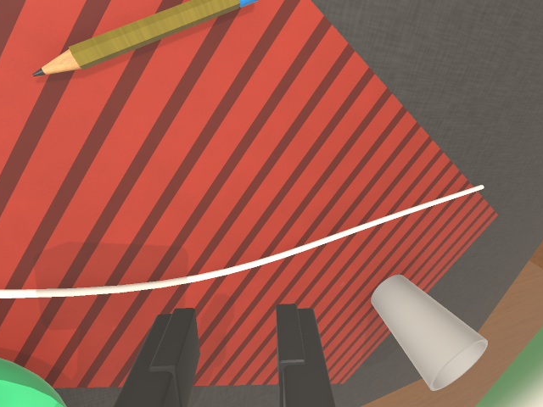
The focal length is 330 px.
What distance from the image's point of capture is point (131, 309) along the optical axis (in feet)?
0.772

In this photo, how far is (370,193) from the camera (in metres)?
0.278

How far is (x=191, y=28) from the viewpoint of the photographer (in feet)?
0.525

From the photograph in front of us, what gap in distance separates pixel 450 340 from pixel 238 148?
0.256 m

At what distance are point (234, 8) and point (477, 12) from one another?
181 millimetres

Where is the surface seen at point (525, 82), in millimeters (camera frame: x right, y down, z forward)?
(228, -108, 290)

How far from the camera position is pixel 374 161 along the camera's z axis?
10.24 inches

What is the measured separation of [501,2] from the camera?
0.231 metres

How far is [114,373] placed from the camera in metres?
0.263

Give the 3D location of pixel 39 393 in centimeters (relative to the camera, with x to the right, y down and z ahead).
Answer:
(-12.4, 10.2, 18.1)

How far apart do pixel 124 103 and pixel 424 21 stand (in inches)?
7.57

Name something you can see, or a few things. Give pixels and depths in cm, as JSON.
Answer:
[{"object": "pencil", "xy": [139, 34], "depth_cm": 14.5}, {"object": "cup", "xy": [428, 331], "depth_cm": 30.7}]

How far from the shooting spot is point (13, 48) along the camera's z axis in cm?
13.8

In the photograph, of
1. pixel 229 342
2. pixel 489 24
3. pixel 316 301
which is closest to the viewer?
pixel 489 24

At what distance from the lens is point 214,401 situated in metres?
0.349

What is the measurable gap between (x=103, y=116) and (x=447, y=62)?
0.764 ft

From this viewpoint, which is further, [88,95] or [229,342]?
[229,342]
